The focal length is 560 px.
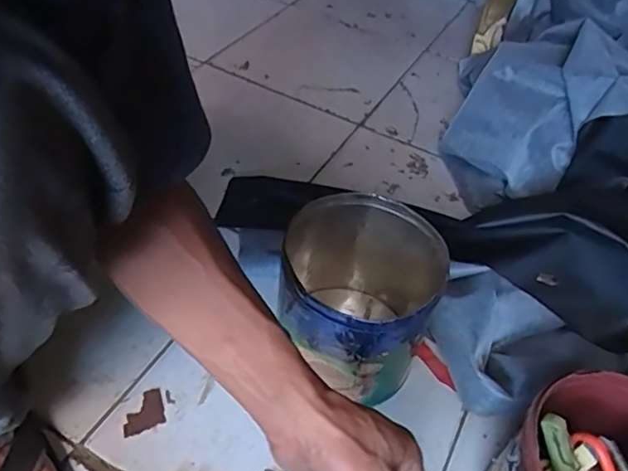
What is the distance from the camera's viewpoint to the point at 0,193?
0.18 m

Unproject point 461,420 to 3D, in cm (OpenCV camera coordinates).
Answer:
(14.7, 18.3, 56.1)

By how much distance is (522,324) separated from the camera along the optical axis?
23.38 inches

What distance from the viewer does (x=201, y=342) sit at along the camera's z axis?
39.2 centimetres

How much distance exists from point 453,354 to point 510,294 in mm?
92

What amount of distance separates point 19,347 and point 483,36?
0.89 metres

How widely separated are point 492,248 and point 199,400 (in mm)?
359

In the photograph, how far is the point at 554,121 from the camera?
2.278ft

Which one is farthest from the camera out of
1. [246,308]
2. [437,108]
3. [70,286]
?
[437,108]

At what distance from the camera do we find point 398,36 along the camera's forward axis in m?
1.09

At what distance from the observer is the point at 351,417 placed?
1.214ft

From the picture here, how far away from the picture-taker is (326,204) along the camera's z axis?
56.8 cm

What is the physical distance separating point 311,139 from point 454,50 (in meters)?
0.37

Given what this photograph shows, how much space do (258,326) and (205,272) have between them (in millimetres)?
52

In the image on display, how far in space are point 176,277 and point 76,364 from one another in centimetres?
25.3

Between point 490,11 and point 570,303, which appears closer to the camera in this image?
point 570,303

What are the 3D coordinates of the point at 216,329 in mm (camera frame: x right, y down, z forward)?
(-67, 65, 389)

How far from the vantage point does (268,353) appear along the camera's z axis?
1.252 feet

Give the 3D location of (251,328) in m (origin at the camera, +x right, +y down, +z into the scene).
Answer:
(-0.043, 0.064, 0.386)

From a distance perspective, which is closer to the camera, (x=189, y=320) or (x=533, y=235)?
(x=189, y=320)

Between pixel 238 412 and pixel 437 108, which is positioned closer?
pixel 238 412

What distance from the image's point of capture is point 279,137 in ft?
2.76

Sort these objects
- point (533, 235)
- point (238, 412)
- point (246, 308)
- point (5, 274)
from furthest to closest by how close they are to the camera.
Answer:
1. point (533, 235)
2. point (238, 412)
3. point (246, 308)
4. point (5, 274)
